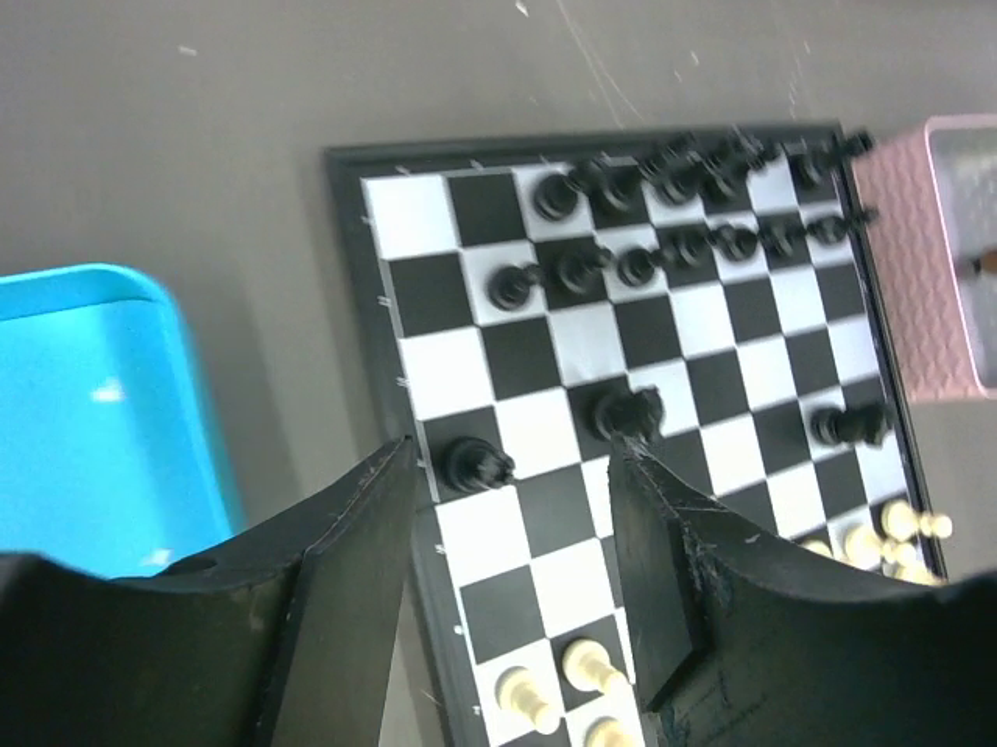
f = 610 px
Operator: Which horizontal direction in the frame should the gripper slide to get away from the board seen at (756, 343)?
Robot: Left.
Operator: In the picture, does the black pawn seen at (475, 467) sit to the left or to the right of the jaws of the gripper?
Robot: Left.
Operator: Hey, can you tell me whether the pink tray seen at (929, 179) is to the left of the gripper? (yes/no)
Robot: No.
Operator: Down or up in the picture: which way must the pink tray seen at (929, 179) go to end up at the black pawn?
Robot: Down.
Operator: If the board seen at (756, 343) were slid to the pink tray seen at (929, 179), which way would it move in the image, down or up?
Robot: Up.
